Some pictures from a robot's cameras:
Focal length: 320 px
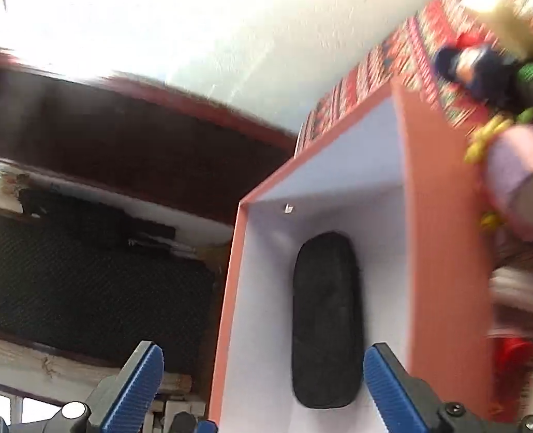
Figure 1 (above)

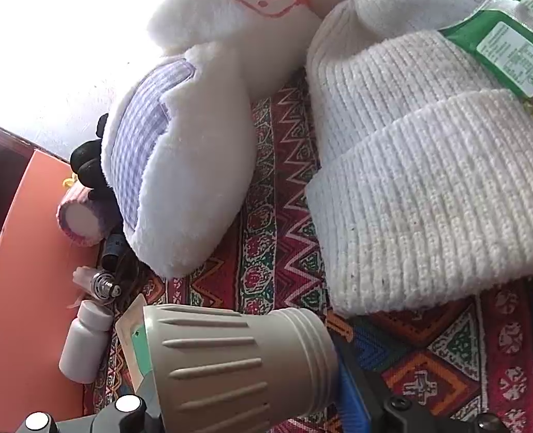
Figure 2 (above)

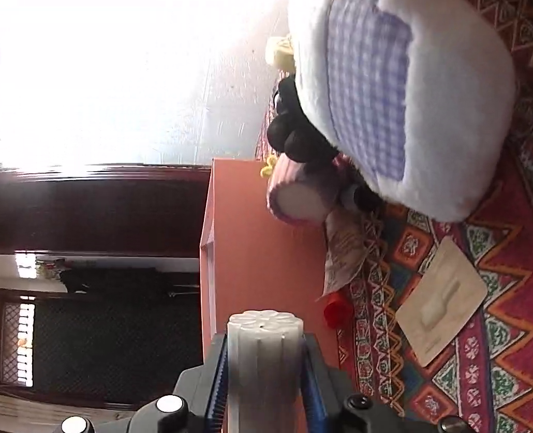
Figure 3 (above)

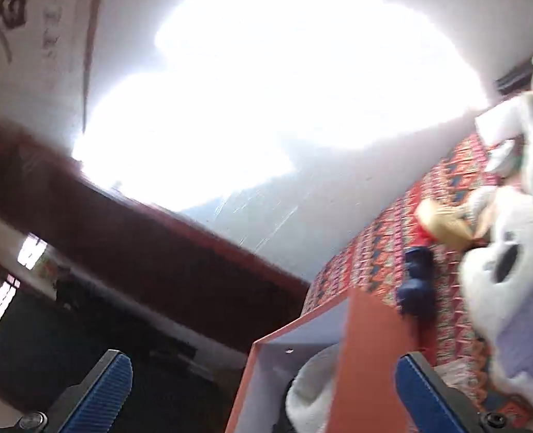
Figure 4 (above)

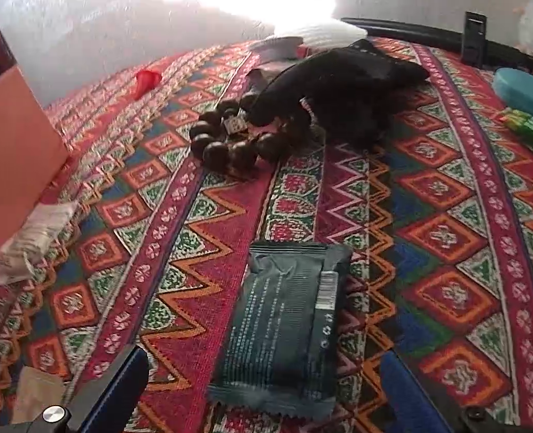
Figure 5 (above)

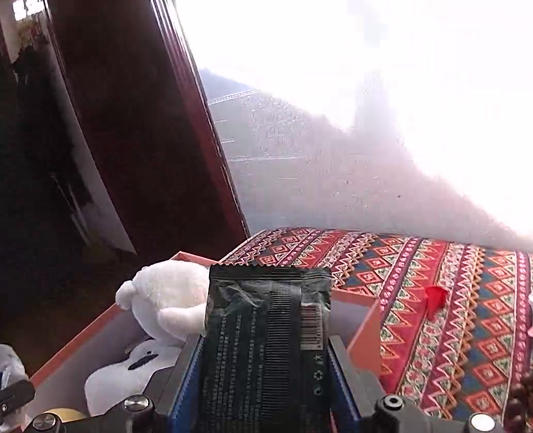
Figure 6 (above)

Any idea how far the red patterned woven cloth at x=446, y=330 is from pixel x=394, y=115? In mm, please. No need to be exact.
389 mm
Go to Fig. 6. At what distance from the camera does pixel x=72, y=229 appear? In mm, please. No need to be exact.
1824 mm
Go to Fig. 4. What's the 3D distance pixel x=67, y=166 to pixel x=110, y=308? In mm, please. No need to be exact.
1218 mm
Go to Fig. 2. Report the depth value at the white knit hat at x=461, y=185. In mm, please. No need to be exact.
89 mm
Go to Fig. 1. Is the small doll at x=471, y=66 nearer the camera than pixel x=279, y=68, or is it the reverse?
The small doll at x=471, y=66
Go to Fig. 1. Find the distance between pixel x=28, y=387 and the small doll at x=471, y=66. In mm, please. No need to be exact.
2527 mm
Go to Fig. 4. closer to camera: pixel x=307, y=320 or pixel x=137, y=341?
Pixel x=307, y=320
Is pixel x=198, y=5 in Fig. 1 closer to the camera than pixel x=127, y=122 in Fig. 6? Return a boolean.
True
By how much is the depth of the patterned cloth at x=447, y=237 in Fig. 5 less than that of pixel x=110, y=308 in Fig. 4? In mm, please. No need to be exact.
1678 mm
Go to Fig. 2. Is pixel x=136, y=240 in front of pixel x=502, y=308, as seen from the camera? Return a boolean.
False
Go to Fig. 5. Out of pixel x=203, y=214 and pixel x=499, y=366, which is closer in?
Pixel x=499, y=366
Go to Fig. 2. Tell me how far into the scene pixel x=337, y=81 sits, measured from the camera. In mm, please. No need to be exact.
140 mm
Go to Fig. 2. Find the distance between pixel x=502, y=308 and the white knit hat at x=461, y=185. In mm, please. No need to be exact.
51 mm
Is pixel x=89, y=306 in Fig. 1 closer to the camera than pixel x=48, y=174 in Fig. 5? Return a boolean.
False
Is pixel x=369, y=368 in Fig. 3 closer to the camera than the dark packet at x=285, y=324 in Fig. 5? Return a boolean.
False
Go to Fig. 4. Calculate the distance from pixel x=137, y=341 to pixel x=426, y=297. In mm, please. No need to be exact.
2023 mm
